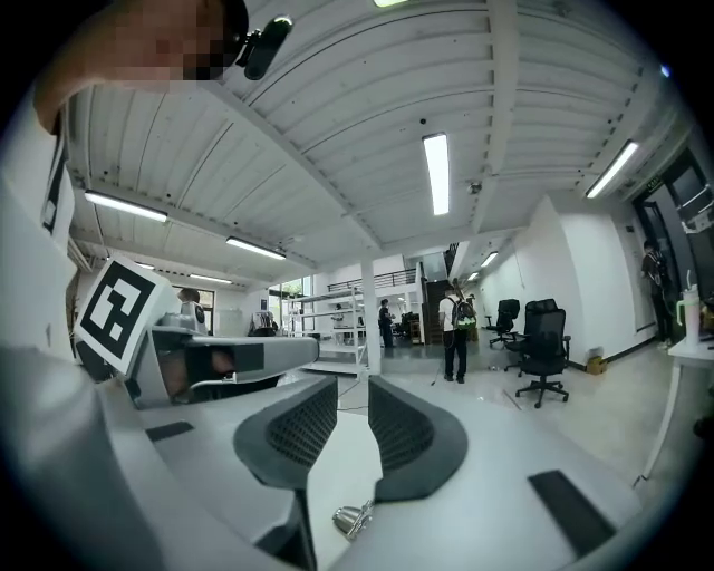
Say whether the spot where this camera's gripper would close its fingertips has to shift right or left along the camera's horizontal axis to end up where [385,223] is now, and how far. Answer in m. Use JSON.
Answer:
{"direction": "right", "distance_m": 0.614}

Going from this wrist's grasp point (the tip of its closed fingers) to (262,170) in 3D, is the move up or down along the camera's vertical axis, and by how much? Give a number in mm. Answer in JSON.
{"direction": "up", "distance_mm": 1483}

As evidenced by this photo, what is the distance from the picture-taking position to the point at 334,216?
8.943ft

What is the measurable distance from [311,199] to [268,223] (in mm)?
1001

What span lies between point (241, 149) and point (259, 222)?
1436 millimetres

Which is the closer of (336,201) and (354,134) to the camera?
(354,134)

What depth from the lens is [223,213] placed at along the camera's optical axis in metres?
2.178

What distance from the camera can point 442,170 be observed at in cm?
133.4

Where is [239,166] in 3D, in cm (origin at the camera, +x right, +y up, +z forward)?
(-132.5, 144.1, 148.0)

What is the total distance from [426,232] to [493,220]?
1434 mm

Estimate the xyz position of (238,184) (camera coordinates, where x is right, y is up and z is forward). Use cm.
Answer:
(-149.0, 137.4, 172.5)

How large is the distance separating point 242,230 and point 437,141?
3246 millimetres

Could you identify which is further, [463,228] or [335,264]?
[335,264]

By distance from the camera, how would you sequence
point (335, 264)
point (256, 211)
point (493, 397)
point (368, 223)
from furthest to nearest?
point (335, 264) → point (368, 223) → point (256, 211) → point (493, 397)

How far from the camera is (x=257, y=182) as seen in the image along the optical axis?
1.774 meters

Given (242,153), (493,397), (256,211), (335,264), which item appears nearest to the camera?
(242,153)

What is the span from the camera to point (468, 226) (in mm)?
3050

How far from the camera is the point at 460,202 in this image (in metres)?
2.389

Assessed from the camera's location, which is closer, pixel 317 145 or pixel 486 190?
pixel 317 145

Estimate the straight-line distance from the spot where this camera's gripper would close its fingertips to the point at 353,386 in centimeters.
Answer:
333.9

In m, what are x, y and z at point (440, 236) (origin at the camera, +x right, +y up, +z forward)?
(1.874, 1.162, 3.337)

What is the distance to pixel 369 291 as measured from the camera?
12.624ft

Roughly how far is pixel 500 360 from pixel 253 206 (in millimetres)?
5367

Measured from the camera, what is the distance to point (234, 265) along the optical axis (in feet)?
13.675

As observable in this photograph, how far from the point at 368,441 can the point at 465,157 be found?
2724 millimetres

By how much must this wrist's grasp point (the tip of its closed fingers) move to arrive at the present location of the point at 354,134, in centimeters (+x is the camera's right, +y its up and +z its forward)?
(1.4, 161.6, 122.9)

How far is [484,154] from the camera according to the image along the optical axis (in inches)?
55.65
